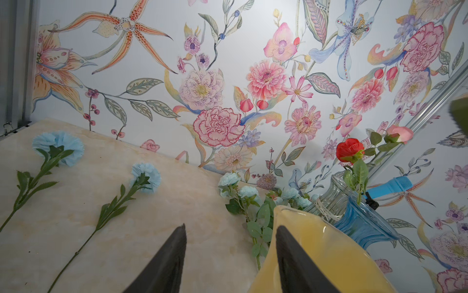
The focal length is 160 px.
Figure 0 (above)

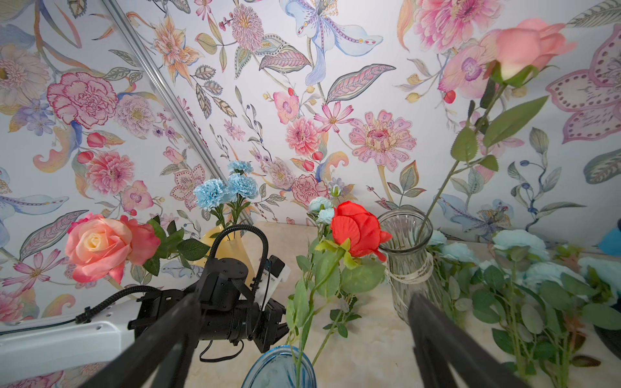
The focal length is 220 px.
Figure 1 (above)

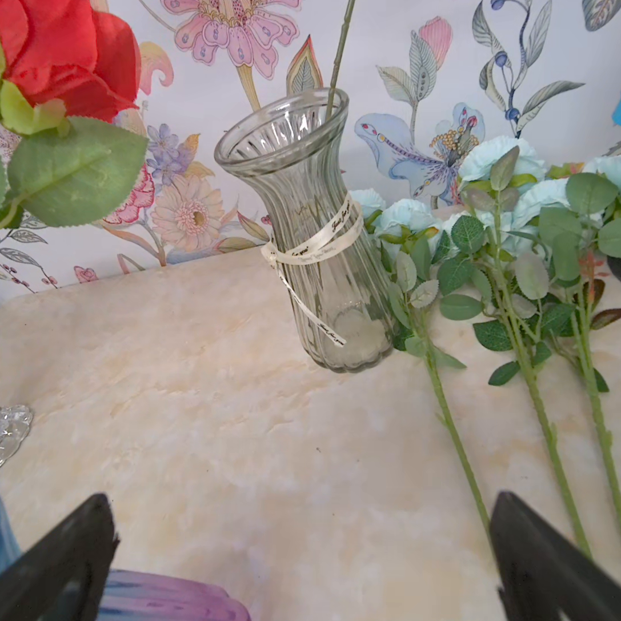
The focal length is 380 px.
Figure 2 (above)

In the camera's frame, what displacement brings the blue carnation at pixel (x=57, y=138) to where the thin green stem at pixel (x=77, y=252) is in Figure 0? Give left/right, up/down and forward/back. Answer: Right 0.101 metres / down 0.151 metres / back 0.069 metres
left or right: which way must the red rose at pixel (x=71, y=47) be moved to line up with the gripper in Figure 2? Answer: Right
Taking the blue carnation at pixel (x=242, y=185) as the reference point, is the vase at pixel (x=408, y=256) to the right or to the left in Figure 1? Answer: Right
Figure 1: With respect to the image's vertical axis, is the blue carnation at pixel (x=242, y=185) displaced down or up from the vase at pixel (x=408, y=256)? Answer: Up
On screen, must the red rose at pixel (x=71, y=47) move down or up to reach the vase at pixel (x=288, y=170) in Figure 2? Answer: Down
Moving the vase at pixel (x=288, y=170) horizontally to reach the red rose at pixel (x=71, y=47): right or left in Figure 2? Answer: Left
